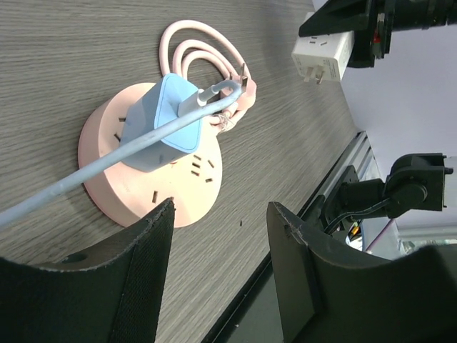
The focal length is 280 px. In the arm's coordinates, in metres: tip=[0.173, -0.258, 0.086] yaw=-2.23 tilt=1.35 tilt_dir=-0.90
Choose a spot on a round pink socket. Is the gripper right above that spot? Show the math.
Round pink socket: at (153, 189)
Going straight down, the gripper lands at: (146, 225)
Gap right in the image: about -0.015 m (as if seen from straight overhead; perspective puts the point's pixel right of the landing spot)
Gap up in the image: about 0.018 m
Image right, in the arm's axes = (cos(yaw), sin(yaw)) = (cos(-2.23), sin(-2.23)) = (-0.612, -0.790)
Image up, in the arm's axes = (-sin(yaw), cos(yaw)) = (0.790, -0.612)
Move = gap right * image right + gap up * image up = -0.015 * (-0.612, -0.790) + 0.018 * (0.790, -0.612) = (0.023, 0.001) m
Goal = tip + move = (0.173, -0.258) + (0.023, 0.001) = (0.196, -0.257) m
Length of the move = sqrt(0.023^2 + 0.001^2) = 0.023 m
Lined up (within 0.02 m)? 0.023 >= 0.02, so no
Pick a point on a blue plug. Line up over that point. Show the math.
Blue plug: at (145, 117)
Going straight down, the gripper lands at: (146, 225)
Gap right in the image: about -0.043 m
Gap up in the image: about 0.043 m
Image right, in the arm's axes = (cos(yaw), sin(yaw)) = (cos(-2.23), sin(-2.23)) = (-0.612, -0.790)
Image up, in the arm's axes = (-sin(yaw), cos(yaw)) = (0.790, -0.612)
Move = gap right * image right + gap up * image up = -0.043 * (-0.612, -0.790) + 0.043 * (0.790, -0.612) = (0.060, 0.008) m
Goal = tip + move = (0.173, -0.258) + (0.060, 0.008) = (0.233, -0.250) m
Length of the move = sqrt(0.060^2 + 0.008^2) = 0.061 m
Lined up before moving (within 0.02 m)? 0.061 >= 0.02, so no
